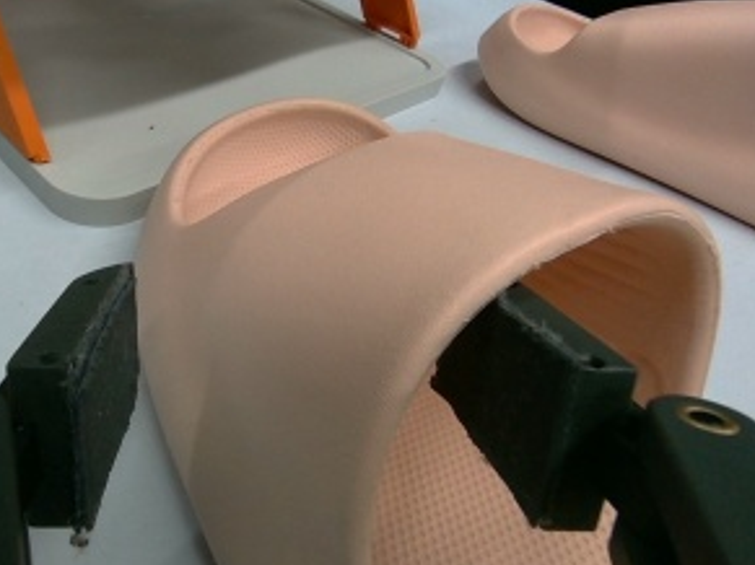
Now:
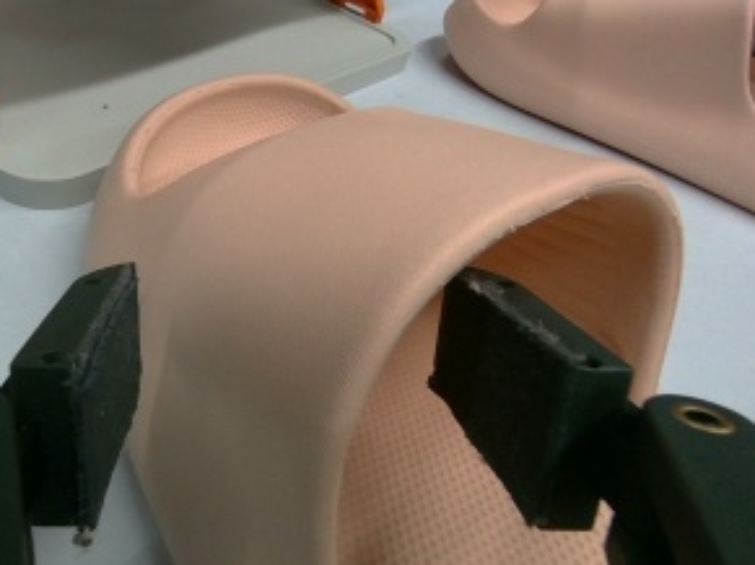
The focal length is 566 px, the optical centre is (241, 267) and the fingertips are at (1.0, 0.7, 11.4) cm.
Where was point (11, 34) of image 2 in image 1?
[63, 55]
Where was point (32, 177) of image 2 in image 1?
[84, 195]
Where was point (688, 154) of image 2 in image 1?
[724, 184]
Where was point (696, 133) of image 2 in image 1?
[732, 164]
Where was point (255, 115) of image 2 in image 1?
[299, 139]
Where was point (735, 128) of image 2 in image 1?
out of view
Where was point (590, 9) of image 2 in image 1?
[627, 39]
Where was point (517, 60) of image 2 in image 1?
[552, 88]
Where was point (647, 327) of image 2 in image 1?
[686, 352]
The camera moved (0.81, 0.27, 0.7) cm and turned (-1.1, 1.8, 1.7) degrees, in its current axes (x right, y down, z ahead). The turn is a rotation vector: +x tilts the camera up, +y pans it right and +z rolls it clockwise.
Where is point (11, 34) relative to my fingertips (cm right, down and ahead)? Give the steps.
Match in image 1: (63, 55)
Lens distortion: small
Corrected for the turn = (63, 55) rotated by (1.1, -1.8, -1.7) degrees = (35, 46)
Shift in x = 35 - 11 = 24 px
Pixels from centre = 35 - 241 = -206 px
Depth = (focal length * move right - pixels from centre * move ahead) / shift = (566 * 0.81 - (-206) * 0.7) / 24 = (458.46 - (-144.2)) / 24 = 602.66 / 24 = 25.1 cm
Right of the camera = (x - centre x) * depth / focal length = (11 - 241) * 25.1 / 566 = -10.2 cm
Down from the camera = (y - centre y) * depth / focal length = (34 - 267) * 25.1 / 566 = -10.3 cm
Offset = (right, down, depth) - fingertips = (-10.2, -10.3, 25.1) - (1.0, 0.7, 11.4) = (-11.2, -11.0, 13.7) cm
Between the fingers? no
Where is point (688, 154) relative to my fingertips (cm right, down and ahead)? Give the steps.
Match in image 1: (724, 184)
Lens distortion: small
Corrected for the turn = (724, 184) rotated by (1.1, -1.8, -1.7) degrees = (693, 161)
Shift in y = 161 - 154 = 7 px, too small to triangulate
Depth by eye ~ 25.5 cm
Right of the camera ~ 20.4 cm
Down from the camera ~ -5.2 cm
Offset = (right, down, depth) - fingertips = (20.4, -5.2, 25.5) - (1.0, 0.7, 11.4) = (19.4, -5.9, 14.1) cm
Between the fingers? no
